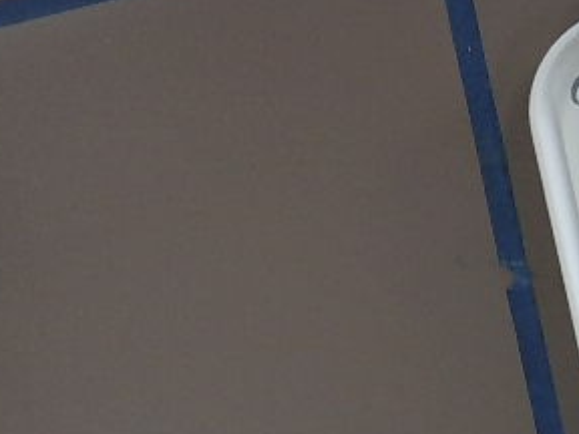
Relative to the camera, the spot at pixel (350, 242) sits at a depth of 35.0 cm.
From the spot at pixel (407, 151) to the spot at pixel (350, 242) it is 4.0 cm.
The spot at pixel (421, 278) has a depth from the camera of 34.6 cm.
